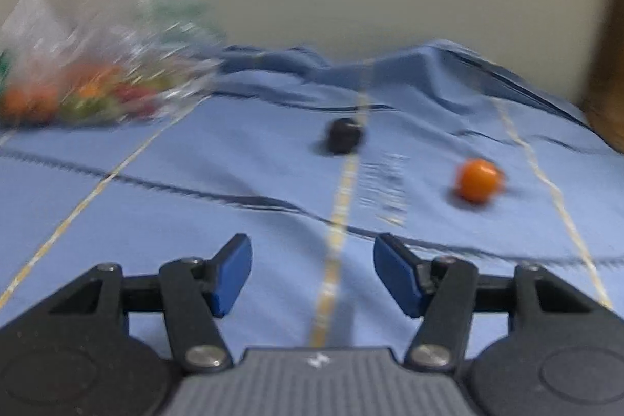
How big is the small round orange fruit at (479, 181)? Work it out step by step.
Real size ≈ 3.0 cm
Edge pixels: (472, 205), (487, 160)
Apparent size = √((487 − 472)² + (205 − 160)²) = 47 px
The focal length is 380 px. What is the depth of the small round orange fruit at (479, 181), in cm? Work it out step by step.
Depth = focal length × real size ÷ apparent size = 380 × 3.0 ÷ 47 = 24.3 cm
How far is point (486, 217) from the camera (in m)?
0.223
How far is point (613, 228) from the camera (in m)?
0.213
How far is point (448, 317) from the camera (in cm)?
7.2
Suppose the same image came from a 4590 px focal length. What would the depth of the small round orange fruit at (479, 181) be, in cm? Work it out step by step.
Depth = focal length × real size ÷ apparent size = 4590 × 3.0 ÷ 47 = 293.0 cm
